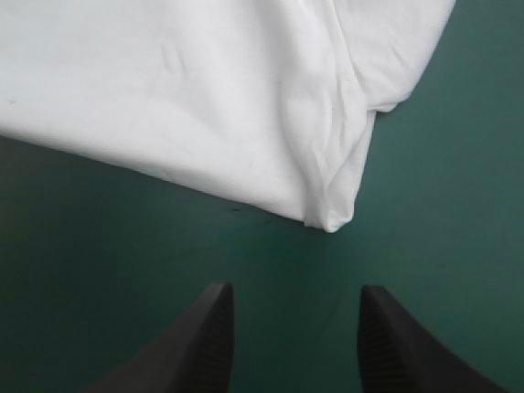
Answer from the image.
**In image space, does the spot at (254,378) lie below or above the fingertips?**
below

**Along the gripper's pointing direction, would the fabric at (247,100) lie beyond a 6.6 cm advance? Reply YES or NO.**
YES

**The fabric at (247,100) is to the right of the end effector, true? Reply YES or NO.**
NO

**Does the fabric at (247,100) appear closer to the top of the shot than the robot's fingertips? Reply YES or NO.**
YES

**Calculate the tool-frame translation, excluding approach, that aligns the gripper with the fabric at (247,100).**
2.6 cm left, 3.6 cm up

